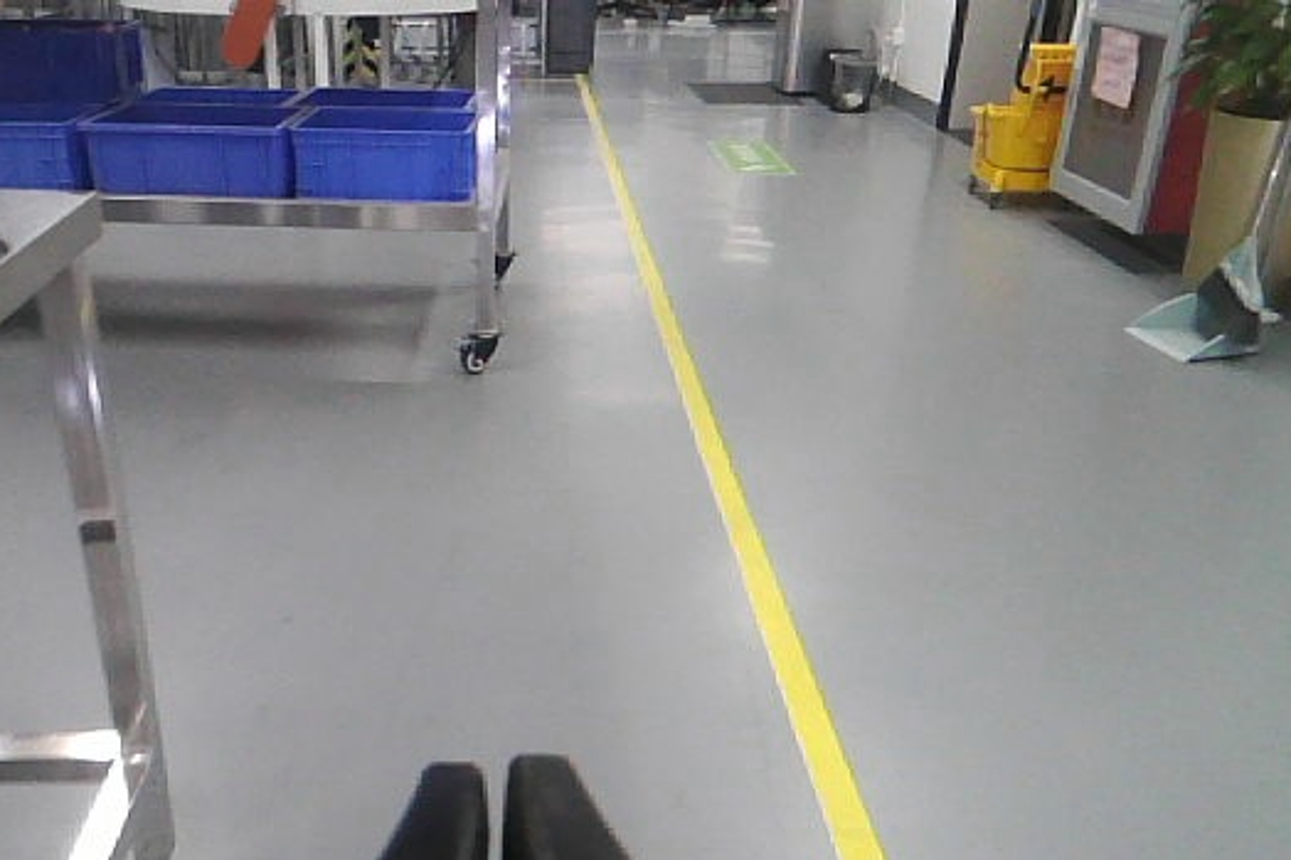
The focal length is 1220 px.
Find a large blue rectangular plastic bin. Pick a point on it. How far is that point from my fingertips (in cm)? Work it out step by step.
Where the fingertips would meet: pixel (504, 839), depth ≈ 12.0 cm
Large blue rectangular plastic bin: pixel (351, 154), depth ≈ 274.0 cm
Ahead = object depth − fingertip depth = 274.0 − 12.0 = 262.0 cm
Right of the fingertips ≈ -33.7 cm
Down from the fingertips ≈ -88.1 cm
Total distance = √(ahead² + right² + down²) = √(262.0² + (-33.7)² + (-88.1)²) = 278.5 cm
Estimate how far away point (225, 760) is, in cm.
159.9
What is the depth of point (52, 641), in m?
1.84
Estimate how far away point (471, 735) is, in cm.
165.1
